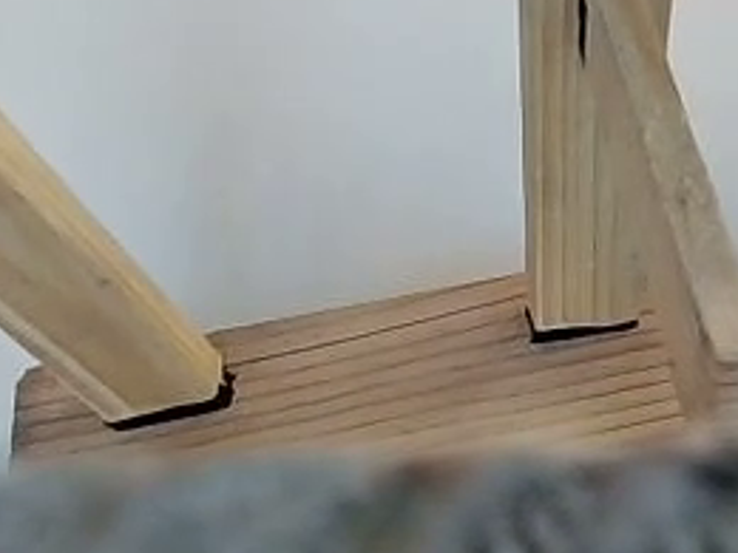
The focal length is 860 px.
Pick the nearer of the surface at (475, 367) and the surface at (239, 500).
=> the surface at (239, 500)
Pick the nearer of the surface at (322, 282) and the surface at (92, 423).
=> the surface at (92, 423)
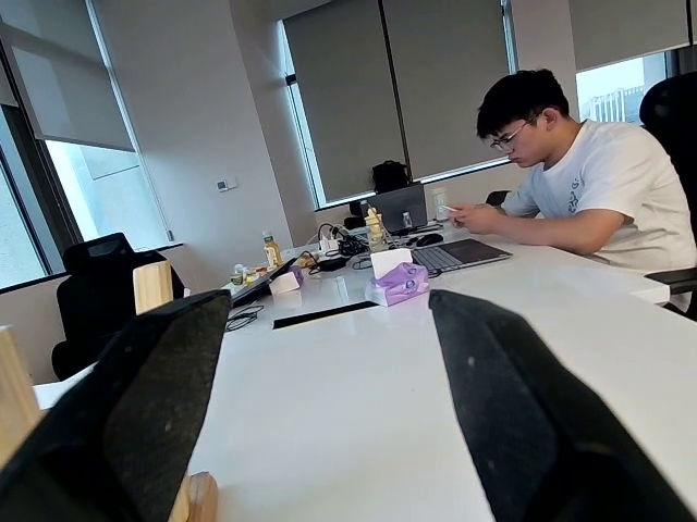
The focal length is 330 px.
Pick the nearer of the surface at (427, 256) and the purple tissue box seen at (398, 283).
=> the purple tissue box seen at (398, 283)
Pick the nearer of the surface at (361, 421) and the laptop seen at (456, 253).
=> the surface at (361, 421)
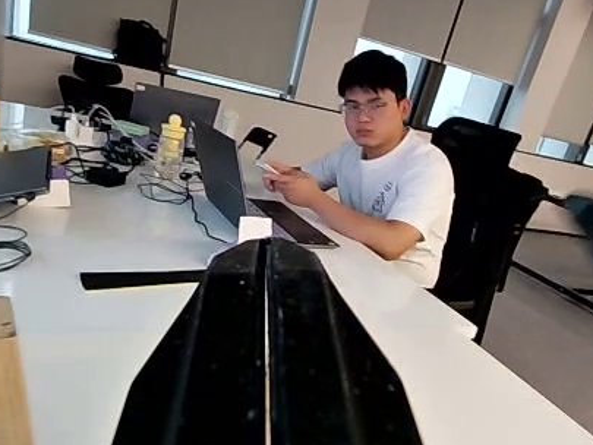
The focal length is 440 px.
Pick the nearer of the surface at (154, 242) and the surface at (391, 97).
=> the surface at (154, 242)
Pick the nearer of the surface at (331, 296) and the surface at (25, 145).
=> the surface at (331, 296)
